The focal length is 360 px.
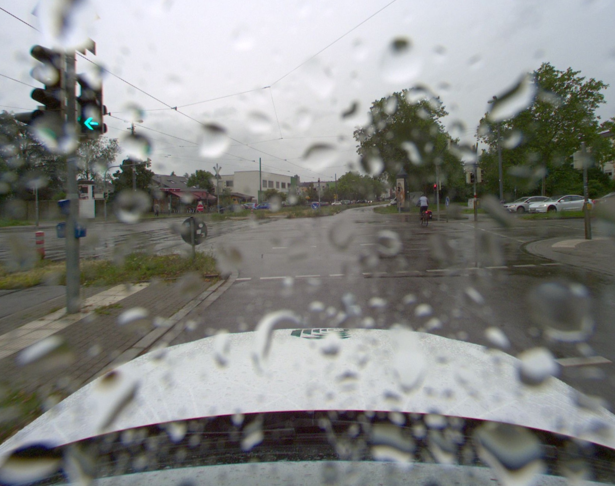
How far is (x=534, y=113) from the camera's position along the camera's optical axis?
33.7m

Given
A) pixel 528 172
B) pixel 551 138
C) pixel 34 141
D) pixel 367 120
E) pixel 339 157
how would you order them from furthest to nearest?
pixel 34 141 > pixel 528 172 > pixel 367 120 > pixel 551 138 > pixel 339 157

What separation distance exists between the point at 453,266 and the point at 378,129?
4089 cm

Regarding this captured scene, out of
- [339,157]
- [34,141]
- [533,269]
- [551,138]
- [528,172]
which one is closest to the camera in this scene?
[533,269]

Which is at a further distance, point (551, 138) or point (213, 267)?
point (551, 138)

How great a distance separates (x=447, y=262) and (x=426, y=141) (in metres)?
38.1

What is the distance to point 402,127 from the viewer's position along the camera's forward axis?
4338cm

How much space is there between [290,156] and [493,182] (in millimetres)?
44798

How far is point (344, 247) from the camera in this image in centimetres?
1138

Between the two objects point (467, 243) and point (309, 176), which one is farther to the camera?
point (309, 176)

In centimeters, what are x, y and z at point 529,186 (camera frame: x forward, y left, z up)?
(5051, -3226, 814)

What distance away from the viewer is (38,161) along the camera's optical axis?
66.6m

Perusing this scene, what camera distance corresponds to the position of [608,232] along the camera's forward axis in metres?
13.5

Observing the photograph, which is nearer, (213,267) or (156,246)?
(213,267)

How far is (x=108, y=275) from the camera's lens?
7.38 m

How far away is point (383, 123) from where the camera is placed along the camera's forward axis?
4684 centimetres

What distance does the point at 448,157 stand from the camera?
148 feet

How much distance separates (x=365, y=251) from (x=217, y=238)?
7240 millimetres

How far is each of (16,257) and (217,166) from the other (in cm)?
2579

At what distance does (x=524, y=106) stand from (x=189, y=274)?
38.4 meters

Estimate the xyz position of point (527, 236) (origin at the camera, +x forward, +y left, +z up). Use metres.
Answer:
(13.03, -8.08, 0.27)

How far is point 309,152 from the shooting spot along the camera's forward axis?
103 ft

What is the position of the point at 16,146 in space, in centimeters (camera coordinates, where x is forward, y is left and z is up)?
(5976, 4914, 1625)
